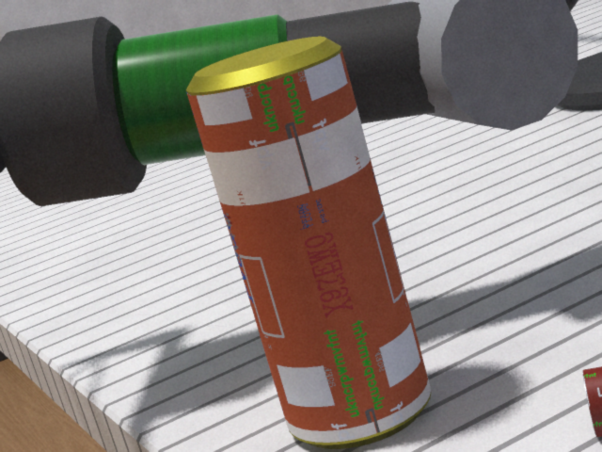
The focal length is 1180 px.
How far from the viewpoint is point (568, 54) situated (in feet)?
1.447

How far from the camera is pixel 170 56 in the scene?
0.449 metres

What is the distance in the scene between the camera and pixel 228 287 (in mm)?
613

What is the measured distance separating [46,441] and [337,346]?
2147mm

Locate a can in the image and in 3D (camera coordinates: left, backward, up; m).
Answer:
[311, 241], at (-0.003, -0.379, -0.005)

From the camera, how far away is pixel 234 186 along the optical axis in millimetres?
382

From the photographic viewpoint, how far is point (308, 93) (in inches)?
14.55

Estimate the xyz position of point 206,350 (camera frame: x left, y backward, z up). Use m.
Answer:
(0.043, -0.533, -0.056)

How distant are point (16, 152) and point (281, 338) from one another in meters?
0.129

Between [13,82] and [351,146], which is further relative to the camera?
[13,82]

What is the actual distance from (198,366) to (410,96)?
0.155m

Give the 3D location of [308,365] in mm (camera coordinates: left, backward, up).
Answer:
(-2, -393, -46)

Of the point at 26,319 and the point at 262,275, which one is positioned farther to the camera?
the point at 26,319

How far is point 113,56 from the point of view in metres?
0.459

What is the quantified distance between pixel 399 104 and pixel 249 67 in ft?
0.324

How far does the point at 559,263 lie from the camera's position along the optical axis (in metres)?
0.518

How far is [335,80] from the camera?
0.377m

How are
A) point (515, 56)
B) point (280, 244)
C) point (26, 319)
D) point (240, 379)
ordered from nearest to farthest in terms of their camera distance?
1. point (280, 244)
2. point (515, 56)
3. point (240, 379)
4. point (26, 319)
